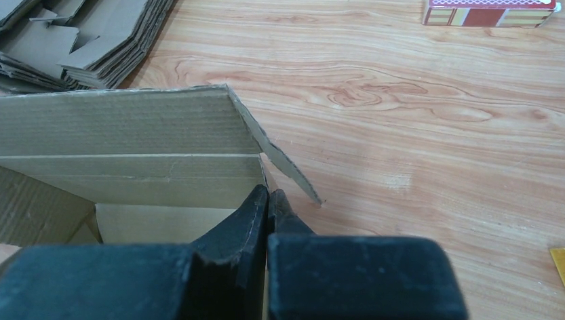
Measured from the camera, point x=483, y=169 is 21.6 centimeters away.
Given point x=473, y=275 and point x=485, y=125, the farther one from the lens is point x=485, y=125.
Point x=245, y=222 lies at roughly 9.5 centimeters from the camera.
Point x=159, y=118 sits 11.1 centimeters from the camera.
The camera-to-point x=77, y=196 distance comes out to 22.3 centimeters.
